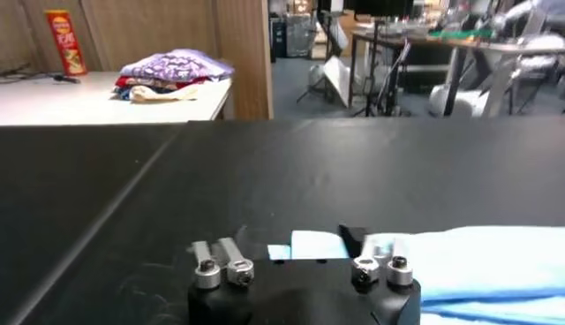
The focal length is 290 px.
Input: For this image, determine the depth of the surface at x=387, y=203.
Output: 13.1 inches.
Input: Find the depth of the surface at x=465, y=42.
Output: 60.4 inches or so.
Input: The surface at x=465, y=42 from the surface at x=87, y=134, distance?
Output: ~69.8 inches
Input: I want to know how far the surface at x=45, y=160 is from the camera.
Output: It's 17.7 inches away.
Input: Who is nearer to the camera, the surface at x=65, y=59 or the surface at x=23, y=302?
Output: The surface at x=23, y=302, by the look of it.
